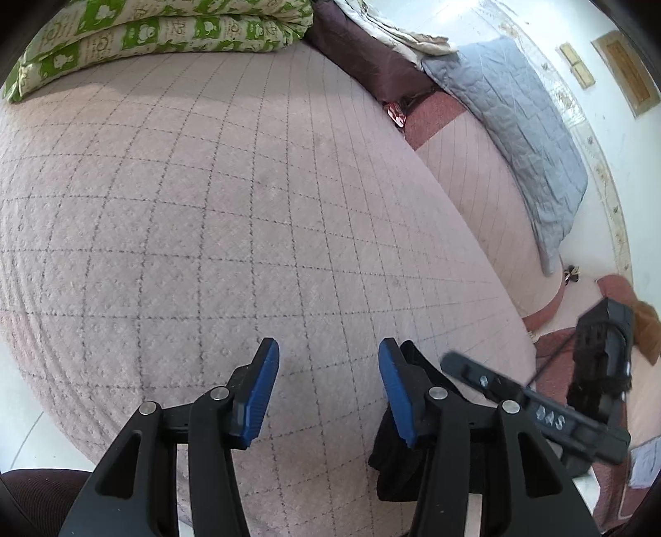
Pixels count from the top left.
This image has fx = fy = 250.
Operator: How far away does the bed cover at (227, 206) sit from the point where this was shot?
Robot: About 16.1 cm.
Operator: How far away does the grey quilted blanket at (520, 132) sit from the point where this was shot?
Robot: About 41.5 cm.
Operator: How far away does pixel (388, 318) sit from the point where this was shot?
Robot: About 22.6 cm.
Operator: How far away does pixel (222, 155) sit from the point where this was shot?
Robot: About 17.4 cm.
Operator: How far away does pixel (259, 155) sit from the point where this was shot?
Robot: About 20.1 cm.
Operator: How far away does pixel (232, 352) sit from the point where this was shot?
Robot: About 12.7 cm.
